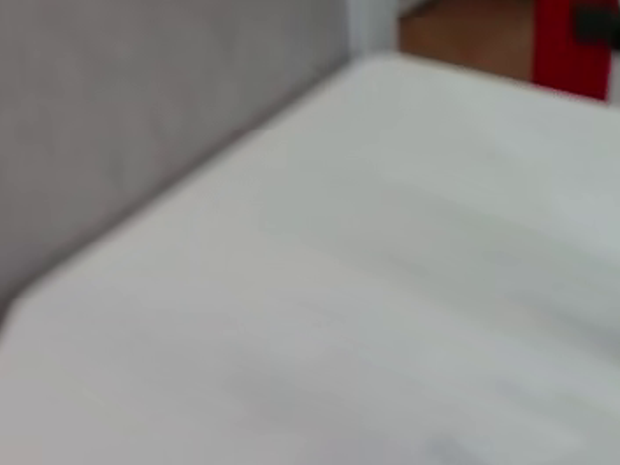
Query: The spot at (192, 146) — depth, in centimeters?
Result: 78.9 cm
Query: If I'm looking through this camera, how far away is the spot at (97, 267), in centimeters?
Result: 73.4 cm
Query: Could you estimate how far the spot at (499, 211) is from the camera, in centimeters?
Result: 75.7 cm
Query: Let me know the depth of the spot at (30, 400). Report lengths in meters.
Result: 0.633 m
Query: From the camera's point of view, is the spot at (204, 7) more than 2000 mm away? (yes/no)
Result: No
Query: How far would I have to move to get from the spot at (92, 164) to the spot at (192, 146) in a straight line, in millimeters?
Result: 107 mm
